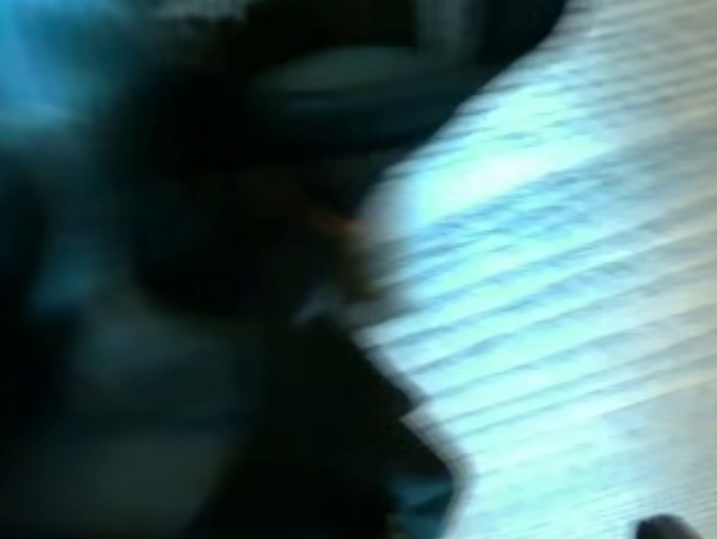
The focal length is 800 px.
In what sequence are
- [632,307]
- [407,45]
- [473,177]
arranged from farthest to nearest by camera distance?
[632,307] → [473,177] → [407,45]

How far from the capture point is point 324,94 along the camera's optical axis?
0.107 m

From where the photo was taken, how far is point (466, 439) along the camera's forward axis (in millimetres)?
187

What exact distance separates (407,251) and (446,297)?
14mm

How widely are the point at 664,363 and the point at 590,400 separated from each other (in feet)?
0.064

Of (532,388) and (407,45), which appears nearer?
(407,45)

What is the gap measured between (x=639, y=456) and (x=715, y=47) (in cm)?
11.3

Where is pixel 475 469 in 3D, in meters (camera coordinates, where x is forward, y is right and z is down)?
(0.195, 0.029, 0.049)

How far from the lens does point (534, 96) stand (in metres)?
0.129

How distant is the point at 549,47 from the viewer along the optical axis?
12.3 cm

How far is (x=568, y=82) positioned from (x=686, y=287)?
5.7cm

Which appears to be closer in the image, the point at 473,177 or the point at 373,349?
the point at 473,177

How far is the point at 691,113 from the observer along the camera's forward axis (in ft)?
0.428

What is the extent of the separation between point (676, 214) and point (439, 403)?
0.067 meters

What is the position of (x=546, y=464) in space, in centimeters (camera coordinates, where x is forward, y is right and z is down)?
(19.5, 4.8, 4.9)

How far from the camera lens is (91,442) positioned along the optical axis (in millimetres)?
112

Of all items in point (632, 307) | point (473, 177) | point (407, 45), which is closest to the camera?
point (407, 45)

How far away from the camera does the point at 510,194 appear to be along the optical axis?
14.1cm

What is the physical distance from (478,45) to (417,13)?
1.0cm

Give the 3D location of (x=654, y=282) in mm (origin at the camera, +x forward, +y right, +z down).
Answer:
(156, 61, 3)

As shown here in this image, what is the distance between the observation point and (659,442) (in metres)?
0.191

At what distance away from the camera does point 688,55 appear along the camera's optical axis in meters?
0.123
